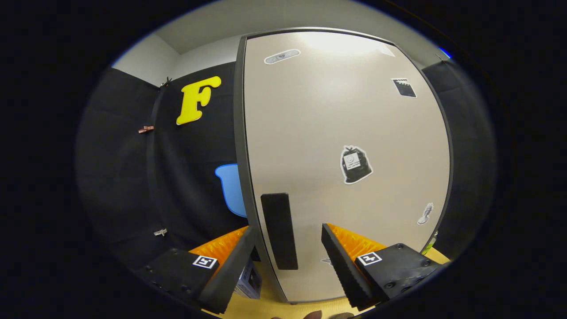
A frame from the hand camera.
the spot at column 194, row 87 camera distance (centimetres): 60.5
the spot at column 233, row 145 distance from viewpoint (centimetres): 64.2
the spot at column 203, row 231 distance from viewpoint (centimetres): 61.2
